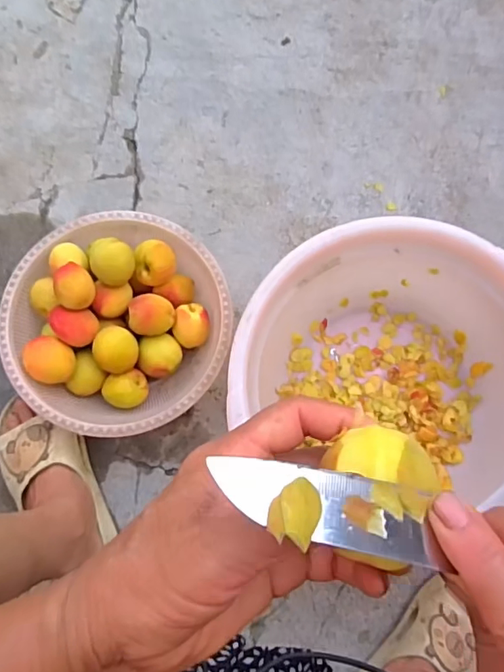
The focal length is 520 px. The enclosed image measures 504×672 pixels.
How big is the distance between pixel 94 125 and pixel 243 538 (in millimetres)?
750

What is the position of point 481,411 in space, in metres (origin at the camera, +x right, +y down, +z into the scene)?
(0.299, 0.099, 0.657)

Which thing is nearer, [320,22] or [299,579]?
[299,579]

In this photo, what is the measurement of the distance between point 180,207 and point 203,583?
0.641 meters

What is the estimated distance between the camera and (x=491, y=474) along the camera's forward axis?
0.601m

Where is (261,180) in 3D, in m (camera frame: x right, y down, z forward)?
(0.014, -0.225, 0.761)

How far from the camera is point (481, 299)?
0.639 m

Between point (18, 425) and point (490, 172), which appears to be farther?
point (490, 172)

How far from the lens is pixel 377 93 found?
79.4cm

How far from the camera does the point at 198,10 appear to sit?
830mm

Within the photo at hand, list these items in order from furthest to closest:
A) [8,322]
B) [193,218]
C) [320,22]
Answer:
1. [320,22]
2. [193,218]
3. [8,322]

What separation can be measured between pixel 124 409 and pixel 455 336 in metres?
0.444

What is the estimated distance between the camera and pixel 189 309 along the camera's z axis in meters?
0.654

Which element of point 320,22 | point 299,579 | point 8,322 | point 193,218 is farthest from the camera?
point 320,22

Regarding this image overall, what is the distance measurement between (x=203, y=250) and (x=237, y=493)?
49.8 centimetres

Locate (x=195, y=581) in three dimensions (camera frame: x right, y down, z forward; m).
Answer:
(-0.020, 0.087, 0.180)

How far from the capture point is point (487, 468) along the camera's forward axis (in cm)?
60.9

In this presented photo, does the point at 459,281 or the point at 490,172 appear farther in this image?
the point at 490,172

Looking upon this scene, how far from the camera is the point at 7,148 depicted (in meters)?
0.781

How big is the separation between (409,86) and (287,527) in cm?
80.3

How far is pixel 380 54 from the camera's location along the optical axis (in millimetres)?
808

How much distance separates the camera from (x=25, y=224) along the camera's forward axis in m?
0.750

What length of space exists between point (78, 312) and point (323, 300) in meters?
0.307
